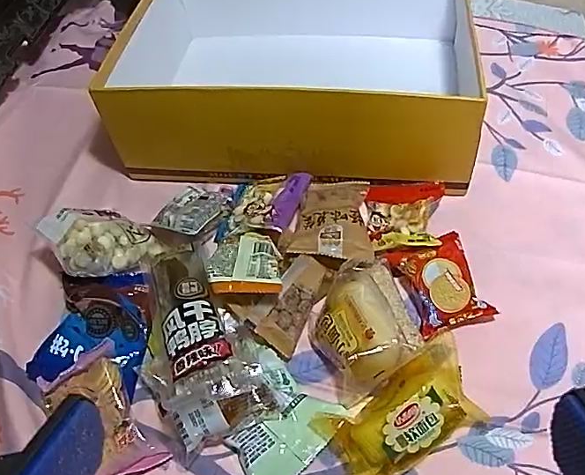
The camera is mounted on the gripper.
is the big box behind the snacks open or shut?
the box is open.
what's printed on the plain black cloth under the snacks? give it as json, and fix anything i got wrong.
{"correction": "the cloth is pink, not plain black", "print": "leaves and branches"}
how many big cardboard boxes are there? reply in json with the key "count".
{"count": 1}
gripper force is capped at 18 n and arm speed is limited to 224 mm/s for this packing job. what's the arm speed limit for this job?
224 mm/s
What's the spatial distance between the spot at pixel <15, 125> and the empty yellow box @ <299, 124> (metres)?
0.387 meters
